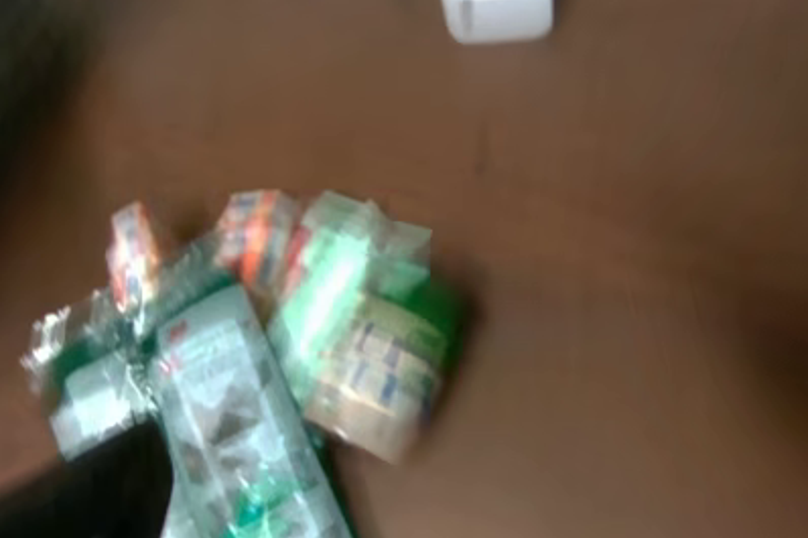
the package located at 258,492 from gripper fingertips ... 32.3 cm
